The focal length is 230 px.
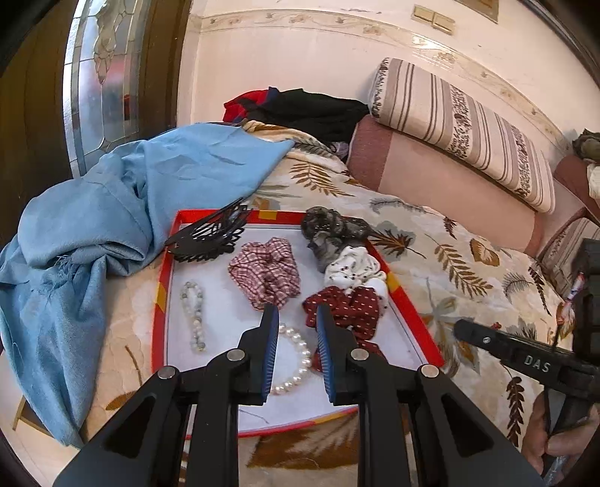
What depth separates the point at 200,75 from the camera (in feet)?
2.620

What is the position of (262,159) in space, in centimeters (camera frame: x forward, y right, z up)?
(49.2, -8.3, 21.0)

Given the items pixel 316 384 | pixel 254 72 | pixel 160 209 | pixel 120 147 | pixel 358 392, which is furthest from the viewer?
pixel 254 72

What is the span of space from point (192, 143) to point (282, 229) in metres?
0.380

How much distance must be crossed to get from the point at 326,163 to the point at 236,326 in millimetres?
502

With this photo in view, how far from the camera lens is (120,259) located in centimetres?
20.3

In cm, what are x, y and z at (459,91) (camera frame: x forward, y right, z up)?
(48.1, 53.4, 53.1)

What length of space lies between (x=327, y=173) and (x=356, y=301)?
41.2 centimetres

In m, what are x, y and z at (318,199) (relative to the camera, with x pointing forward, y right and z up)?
(0.444, 0.039, 0.101)

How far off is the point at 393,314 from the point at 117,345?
30.3cm

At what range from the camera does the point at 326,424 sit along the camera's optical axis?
150 mm

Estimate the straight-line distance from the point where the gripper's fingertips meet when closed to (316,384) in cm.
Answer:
9.5

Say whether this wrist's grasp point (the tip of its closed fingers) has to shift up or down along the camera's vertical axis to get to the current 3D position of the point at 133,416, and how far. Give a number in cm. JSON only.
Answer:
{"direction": "down", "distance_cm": 1.6}

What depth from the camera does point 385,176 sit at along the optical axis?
590mm

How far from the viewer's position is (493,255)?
1.528ft

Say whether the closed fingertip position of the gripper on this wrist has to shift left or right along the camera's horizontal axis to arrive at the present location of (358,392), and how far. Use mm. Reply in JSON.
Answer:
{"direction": "right", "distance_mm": 20}

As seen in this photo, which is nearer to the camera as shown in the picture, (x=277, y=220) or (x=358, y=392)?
(x=358, y=392)

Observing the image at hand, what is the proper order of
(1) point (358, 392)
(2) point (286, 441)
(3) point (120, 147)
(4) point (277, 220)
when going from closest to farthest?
(1) point (358, 392)
(2) point (286, 441)
(4) point (277, 220)
(3) point (120, 147)

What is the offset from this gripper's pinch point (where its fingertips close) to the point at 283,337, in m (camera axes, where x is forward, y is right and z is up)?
(0.075, -0.014, -0.047)

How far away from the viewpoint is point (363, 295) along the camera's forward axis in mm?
208

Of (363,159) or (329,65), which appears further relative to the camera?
(329,65)

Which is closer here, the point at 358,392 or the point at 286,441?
the point at 358,392

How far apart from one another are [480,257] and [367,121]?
19.62 inches

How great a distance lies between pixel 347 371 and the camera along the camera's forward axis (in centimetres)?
7.3

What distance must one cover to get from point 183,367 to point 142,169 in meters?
0.366

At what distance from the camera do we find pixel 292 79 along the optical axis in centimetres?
72.8

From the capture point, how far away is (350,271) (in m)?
0.247
